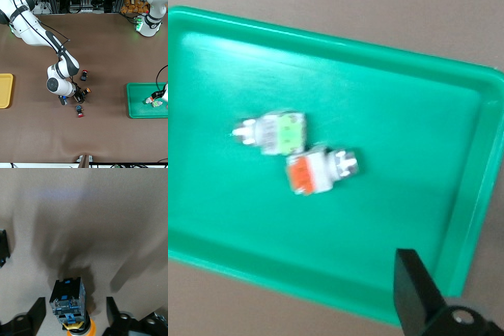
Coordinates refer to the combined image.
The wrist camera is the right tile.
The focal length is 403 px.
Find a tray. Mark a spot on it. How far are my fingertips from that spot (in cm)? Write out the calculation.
Where the fingertips would meet: at (276, 271), depth ≈ 16.4 cm
Tray: at (401, 88), depth ≈ 37.1 cm
Forward = object depth − fingertip depth = 37.1 − 16.4 = 20.7 cm
Right of the fingertips ≈ 10.2 cm
Down from the fingertips ≈ -9.1 cm
Straight-line distance = √(forward² + right² + down²) = √(20.7² + 10.2² + (-9.1)²) = 24.8 cm
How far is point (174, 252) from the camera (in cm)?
41.4
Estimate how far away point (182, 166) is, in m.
0.420
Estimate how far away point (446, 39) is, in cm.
36.1
